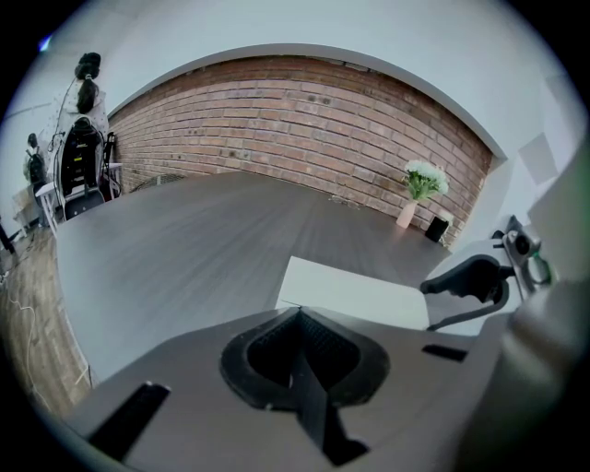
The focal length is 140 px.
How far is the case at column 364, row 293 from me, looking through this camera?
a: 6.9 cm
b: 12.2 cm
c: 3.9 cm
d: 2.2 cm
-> b: 12.2 cm
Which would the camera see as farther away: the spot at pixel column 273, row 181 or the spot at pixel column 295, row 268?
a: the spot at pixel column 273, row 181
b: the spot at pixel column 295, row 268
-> a: the spot at pixel column 273, row 181
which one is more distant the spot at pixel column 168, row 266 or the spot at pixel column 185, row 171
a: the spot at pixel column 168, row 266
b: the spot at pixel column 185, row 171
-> b: the spot at pixel column 185, row 171
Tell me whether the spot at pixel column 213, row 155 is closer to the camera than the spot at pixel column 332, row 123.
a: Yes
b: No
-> b: No
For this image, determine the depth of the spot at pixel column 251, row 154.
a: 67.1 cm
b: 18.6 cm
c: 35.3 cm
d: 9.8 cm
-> a: 67.1 cm
